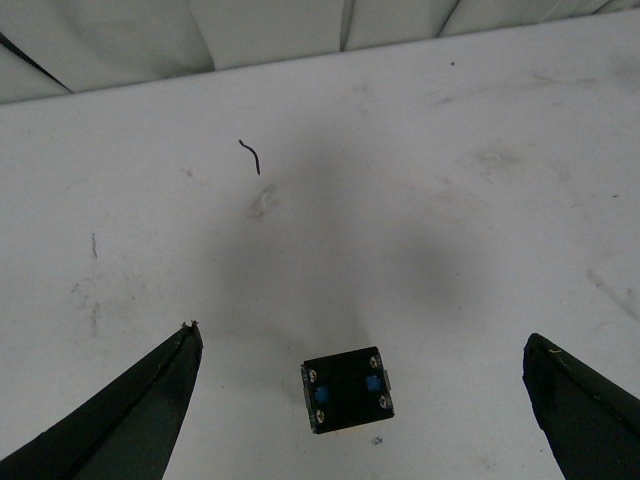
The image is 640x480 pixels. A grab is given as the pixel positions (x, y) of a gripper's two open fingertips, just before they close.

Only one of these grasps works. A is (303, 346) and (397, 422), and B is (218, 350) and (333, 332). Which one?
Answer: A

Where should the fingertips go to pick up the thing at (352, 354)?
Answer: [[285, 403], [403, 378]]

